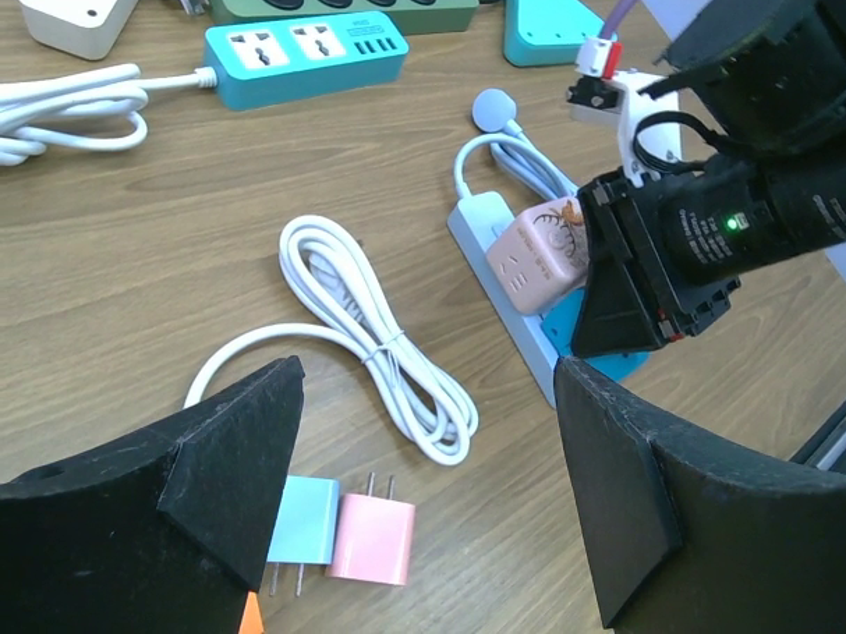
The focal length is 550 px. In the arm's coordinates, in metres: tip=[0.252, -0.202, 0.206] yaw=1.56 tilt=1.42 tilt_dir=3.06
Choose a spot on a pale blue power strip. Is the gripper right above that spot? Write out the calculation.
Pale blue power strip: pixel (268, 63)
Going straight down, the gripper lands at: (311, 484)
Offset right in the image ~ -0.067 m
Offset up in the image ~ 0.285 m
Image right, in the arm's axes = (cos(yaw), sin(yaw)) = (cos(1.56), sin(1.56)) = (0.011, 1.000)
Image up, in the arm's axes = (-sin(yaw), cos(yaw)) = (-1.000, 0.011)
Move = offset right * image right + offset up * image up = -0.067 * (0.011, 1.000) + 0.285 * (-1.000, 0.011) = (-0.286, -0.064) m
Target = tip + move = (0.252, -0.202) + (-0.286, -0.064) = (-0.034, -0.266) m
Length of the move = sqrt((-0.286)**2 + (-0.064)**2) = 0.293 m
Lined up (within 0.02 m)? 0.293 >= 0.02, so no
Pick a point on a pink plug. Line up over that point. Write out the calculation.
Pink plug: pixel (537, 258)
Going straight down, the gripper lands at: (311, 484)
Offset right in the image ~ 0.117 m
Offset up in the image ~ 0.138 m
Image right, in the arm's axes = (cos(yaw), sin(yaw)) = (cos(1.56), sin(1.56)) = (0.011, 1.000)
Image up, in the arm's axes = (-sin(yaw), cos(yaw)) = (-1.000, 0.011)
Move = offset right * image right + offset up * image up = 0.117 * (0.011, 1.000) + 0.138 * (-1.000, 0.011) = (-0.137, 0.119) m
Target = tip + move = (0.252, -0.202) + (-0.137, 0.119) = (0.115, -0.083) m
Length of the move = sqrt((-0.137)**2 + 0.119**2) = 0.181 m
Lined up before moving (within 0.02 m)? 0.181 >= 0.02, so no
